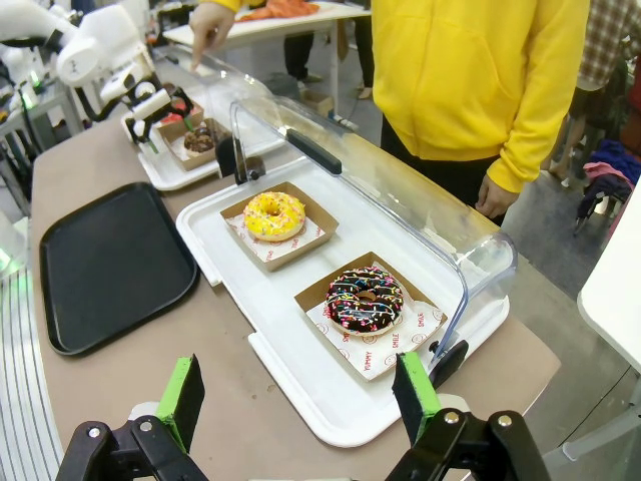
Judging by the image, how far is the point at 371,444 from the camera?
33.6cm

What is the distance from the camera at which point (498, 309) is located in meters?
0.43

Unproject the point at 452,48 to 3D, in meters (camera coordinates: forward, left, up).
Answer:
(0.481, -0.213, 0.316)

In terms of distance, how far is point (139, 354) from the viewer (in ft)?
1.47

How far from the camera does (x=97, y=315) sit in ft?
1.60

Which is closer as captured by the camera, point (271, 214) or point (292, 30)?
point (271, 214)

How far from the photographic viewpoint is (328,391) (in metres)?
0.39

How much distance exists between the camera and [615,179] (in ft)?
4.41

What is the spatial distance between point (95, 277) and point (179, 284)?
0.17m

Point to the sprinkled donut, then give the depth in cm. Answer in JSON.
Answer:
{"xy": [363, 299], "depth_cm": 45.1}

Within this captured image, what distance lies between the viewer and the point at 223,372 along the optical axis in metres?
0.44

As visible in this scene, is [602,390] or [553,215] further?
[553,215]

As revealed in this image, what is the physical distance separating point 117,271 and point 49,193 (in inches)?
15.62

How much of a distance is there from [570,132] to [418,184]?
79.81 inches

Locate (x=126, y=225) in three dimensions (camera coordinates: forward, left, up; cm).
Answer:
(61.5, 34.9, 4.8)

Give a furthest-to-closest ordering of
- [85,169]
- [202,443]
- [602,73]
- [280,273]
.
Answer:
[602,73]
[85,169]
[280,273]
[202,443]

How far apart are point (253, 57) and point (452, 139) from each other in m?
2.38

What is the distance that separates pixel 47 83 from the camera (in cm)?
150.3
